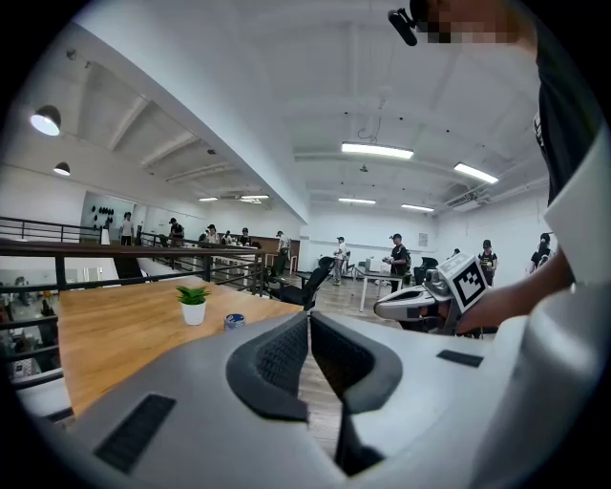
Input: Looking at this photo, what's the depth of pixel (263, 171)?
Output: 213.7 cm
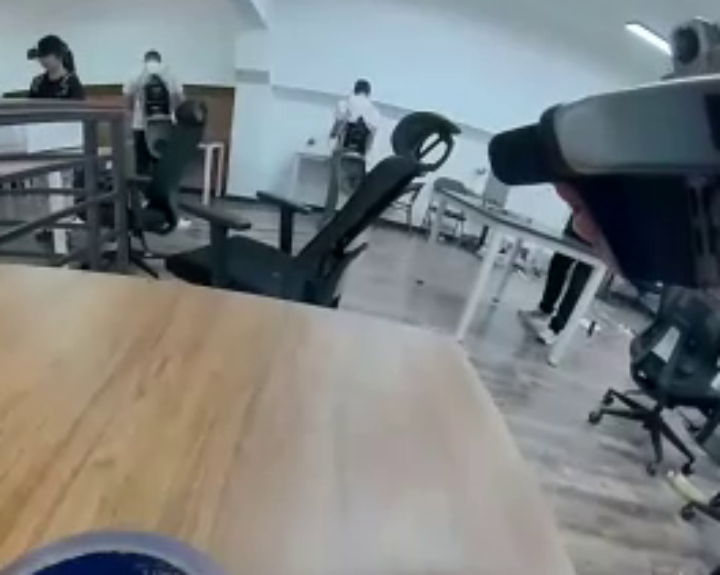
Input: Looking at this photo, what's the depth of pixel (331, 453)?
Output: 23.4 cm
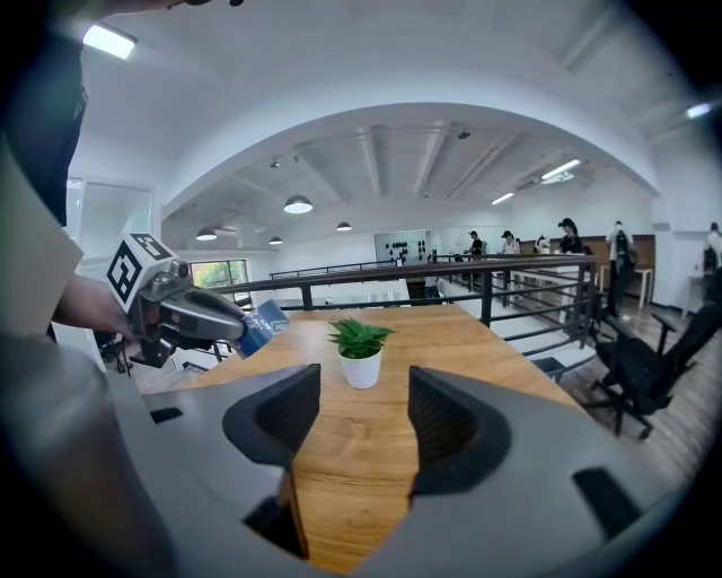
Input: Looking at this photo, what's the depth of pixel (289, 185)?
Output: 423.6 cm
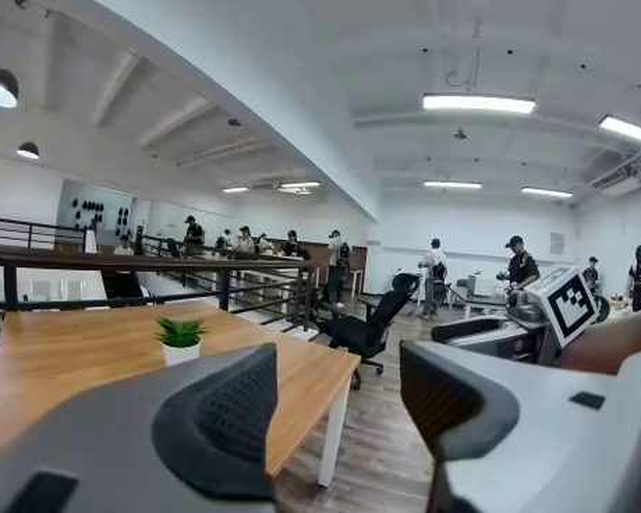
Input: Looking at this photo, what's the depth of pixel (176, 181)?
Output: 561.7 cm
